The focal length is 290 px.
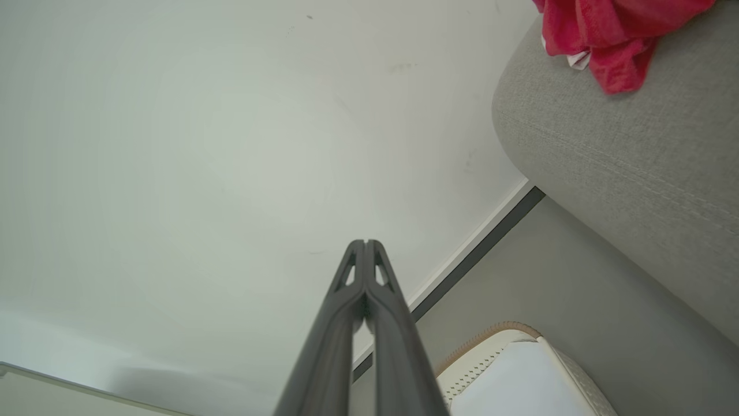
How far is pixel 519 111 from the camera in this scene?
0.32 m

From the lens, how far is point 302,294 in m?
0.75

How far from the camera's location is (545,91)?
0.28m

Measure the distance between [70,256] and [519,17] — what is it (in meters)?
1.07

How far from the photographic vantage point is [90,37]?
16.77 inches

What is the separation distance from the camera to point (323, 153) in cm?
55.6

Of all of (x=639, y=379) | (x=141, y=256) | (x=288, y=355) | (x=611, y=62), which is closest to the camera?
(x=611, y=62)

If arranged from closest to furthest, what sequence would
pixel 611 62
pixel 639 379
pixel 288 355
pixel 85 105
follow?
pixel 611 62
pixel 639 379
pixel 85 105
pixel 288 355

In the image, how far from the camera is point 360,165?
0.58 m

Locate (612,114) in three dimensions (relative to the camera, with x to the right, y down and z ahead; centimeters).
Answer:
(19.3, -9.0, 20.6)

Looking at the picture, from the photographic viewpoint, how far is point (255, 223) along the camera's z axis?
2.069 ft

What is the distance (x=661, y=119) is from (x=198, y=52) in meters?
0.59

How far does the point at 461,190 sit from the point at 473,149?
0.298 ft

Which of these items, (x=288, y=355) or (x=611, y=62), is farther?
(x=288, y=355)

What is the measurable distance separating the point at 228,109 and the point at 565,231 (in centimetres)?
69.9

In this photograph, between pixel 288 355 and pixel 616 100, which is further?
pixel 288 355

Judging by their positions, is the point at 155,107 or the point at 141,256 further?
the point at 141,256

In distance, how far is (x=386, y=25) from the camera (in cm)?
45.1

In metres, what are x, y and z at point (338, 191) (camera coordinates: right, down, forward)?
(-0.058, -0.085, 0.601)

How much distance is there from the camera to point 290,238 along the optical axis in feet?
2.15

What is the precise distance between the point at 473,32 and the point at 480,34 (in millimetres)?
14

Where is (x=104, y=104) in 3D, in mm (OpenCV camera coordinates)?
(-463, -226, 481)

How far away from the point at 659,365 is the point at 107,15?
96.7 centimetres
